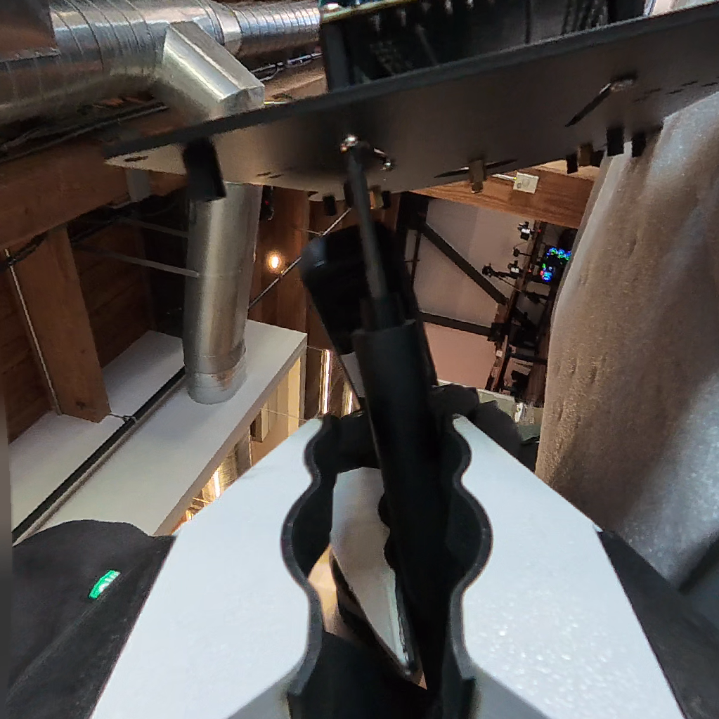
Camera distance of point (377,65)? Answer in meters. Leave out the unit.
0.13
From where the camera stands, is point (611,679) or point (186,17) closer?
point (611,679)
how far between point (108,391) and point (186,17)
Answer in meters. Leave out the unit.
2.02
Of point (440,578) and point (190,290), which lies nearer to the camera?
point (440,578)
From the camera, how far is point (230,478)? Answer in meters. Leave out the unit.
4.06
